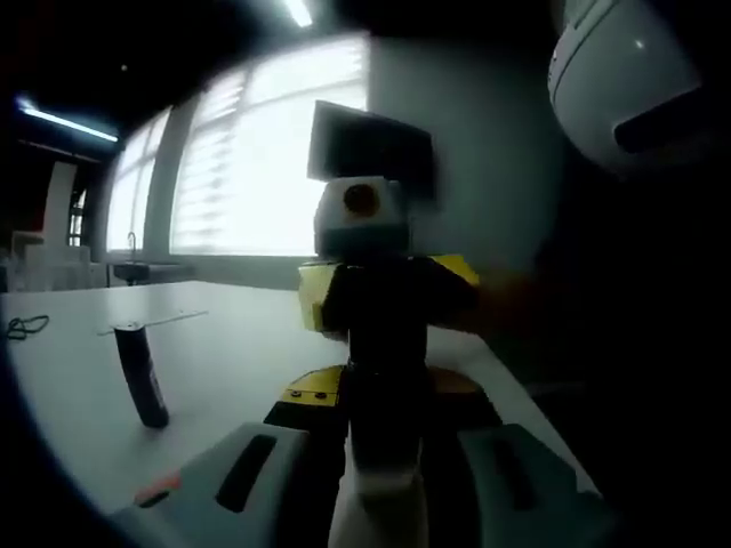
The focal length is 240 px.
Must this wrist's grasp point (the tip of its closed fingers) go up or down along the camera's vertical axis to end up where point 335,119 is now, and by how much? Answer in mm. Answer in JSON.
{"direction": "up", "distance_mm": 649}

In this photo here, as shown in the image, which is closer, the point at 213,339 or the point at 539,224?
the point at 213,339

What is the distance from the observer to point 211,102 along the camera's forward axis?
1.565m

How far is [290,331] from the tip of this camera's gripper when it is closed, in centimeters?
33.0

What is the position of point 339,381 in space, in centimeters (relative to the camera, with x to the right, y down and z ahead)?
(-1.5, 5.3, 10.0)

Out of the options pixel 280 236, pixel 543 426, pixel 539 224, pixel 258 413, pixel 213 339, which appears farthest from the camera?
pixel 280 236

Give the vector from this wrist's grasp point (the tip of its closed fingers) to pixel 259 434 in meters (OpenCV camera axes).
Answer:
(-0.033, 0.004, -0.067)

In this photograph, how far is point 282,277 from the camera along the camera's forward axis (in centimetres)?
135.7

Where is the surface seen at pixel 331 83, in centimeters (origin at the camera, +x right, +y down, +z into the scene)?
(-28.0, -125.2, 132.3)

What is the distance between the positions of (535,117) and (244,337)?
1739 mm

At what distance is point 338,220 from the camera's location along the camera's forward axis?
0.376 feet

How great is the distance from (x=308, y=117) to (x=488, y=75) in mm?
1239

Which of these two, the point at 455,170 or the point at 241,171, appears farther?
the point at 241,171

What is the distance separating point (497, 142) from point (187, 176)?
2.363m

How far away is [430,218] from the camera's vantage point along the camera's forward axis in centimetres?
117.7

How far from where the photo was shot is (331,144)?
0.875 m

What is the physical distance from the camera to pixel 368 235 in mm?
112

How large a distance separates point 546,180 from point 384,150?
92.4 cm

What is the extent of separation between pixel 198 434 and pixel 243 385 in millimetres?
93

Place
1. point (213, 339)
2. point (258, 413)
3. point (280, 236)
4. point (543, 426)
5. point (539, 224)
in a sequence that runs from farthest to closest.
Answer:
1. point (280, 236)
2. point (539, 224)
3. point (213, 339)
4. point (258, 413)
5. point (543, 426)

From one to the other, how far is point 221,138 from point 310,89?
838 mm

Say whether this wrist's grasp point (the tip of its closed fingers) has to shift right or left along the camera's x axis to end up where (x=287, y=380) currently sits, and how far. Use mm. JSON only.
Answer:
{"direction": "left", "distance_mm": 90}

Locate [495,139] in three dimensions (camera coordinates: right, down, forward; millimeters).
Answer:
(686, -694, 1096)

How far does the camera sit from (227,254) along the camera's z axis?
1449 mm

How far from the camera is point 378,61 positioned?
125.0 cm

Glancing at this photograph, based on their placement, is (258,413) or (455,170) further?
(455,170)

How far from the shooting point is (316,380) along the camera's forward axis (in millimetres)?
100
